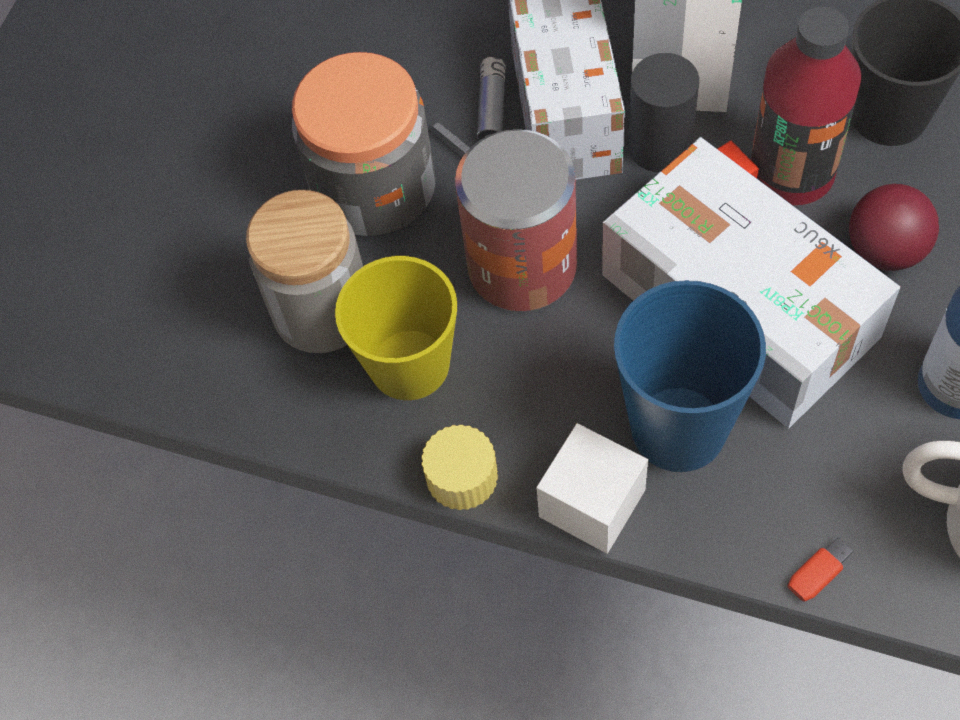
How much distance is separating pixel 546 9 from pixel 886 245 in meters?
0.281

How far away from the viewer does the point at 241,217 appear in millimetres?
1012

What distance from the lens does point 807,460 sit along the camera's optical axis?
2.946 ft

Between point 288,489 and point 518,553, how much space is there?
0.981 ft

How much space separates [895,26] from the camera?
979 millimetres

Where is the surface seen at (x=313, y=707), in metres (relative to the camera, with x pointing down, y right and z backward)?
(0.401, -0.192, -1.651)

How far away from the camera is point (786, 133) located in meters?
0.920

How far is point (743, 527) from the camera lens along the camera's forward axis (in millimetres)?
880

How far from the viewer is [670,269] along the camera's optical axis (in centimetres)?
89.1

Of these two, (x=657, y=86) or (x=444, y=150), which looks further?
(x=444, y=150)

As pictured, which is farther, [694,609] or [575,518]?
[694,609]

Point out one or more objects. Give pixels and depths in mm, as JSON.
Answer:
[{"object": "cylinder", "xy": [662, 110], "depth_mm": 943}, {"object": "battery", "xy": [491, 97], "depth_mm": 1023}]

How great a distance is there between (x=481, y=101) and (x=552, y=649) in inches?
32.62

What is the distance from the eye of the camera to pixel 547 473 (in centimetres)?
85.3

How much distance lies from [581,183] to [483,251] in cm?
13.6

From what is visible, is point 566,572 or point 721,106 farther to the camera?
point 566,572

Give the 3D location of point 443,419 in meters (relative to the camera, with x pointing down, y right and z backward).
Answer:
(0.039, -0.024, -0.928)

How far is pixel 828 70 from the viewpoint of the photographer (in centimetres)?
87.8
